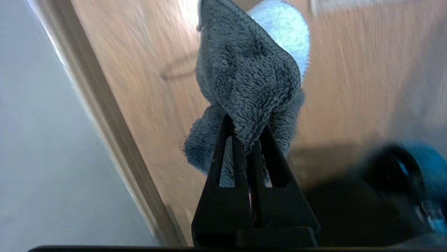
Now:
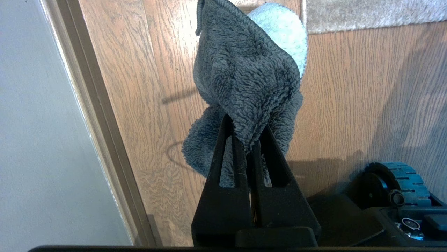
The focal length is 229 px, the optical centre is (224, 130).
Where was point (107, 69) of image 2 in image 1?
[108, 67]
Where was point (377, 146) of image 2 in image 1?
[395, 124]
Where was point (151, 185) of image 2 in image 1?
[165, 178]
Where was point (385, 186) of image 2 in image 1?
[403, 168]
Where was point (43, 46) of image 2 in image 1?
[41, 51]
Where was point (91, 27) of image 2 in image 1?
[87, 25]
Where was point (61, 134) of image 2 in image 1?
[70, 139]
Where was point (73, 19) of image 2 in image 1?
[68, 18]
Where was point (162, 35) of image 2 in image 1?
[163, 29]
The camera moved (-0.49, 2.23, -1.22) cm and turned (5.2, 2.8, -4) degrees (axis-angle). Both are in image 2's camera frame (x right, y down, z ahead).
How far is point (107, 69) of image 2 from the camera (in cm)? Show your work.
Same point in image 1: (108, 67)
Lens distortion: small
Without the rotation = (108, 67) rotated by (-5.2, -2.8, 4) degrees = (100, 79)
Parallax in y = 79 − 69 = 10 px
Pixels from centre = 79 − 130 = -51 px
Depth = (focal length × move down − pixels from centre × move ahead) ÷ parallax = (229 × 2.23 − (-51) × (-1.22)) ÷ 10 = (510.67 − 62.22) ÷ 10 = 448.45 ÷ 10 = 44.8 cm
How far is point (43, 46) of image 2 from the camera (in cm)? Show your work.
Same point in image 1: (41, 51)
Lens distortion: small
Without the rotation = (41, 51) rotated by (-5.2, -2.8, 4) degrees = (33, 58)
Parallax in y = 58 − 46 = 12 px
Pixels from centre = 58 − 130 = -72 px
Depth = (focal length × move down − pixels from centre × move ahead) ÷ parallax = (229 × 2.23 − (-72) × (-1.22)) ÷ 12 = (510.67 − 87.84) ÷ 12 = 422.83 ÷ 12 = 35.2 cm
